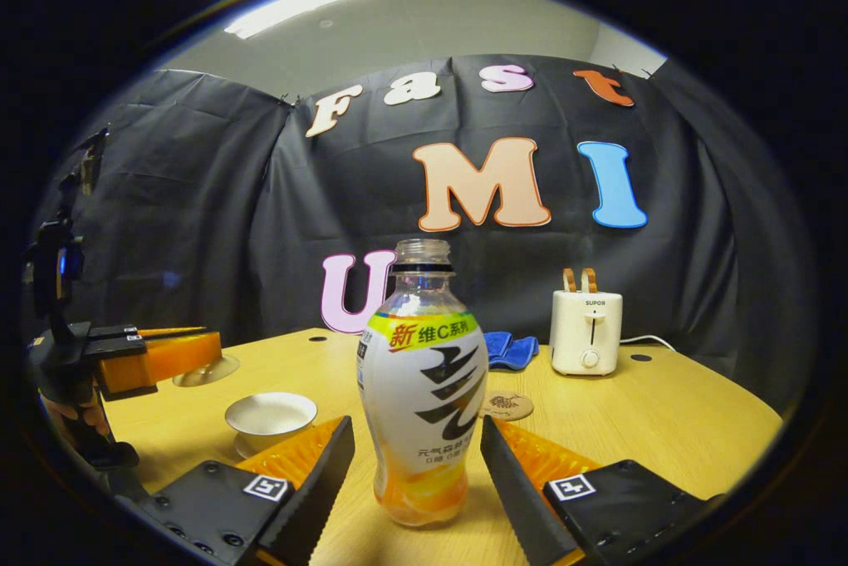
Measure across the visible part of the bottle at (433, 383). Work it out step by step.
Actual size ≈ 5.9 cm
Edges: (357, 383), (485, 383)
Apparent size = 485 − 357 = 128 px
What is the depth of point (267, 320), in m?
0.894
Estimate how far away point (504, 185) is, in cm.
66.1
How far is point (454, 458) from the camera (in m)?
0.120
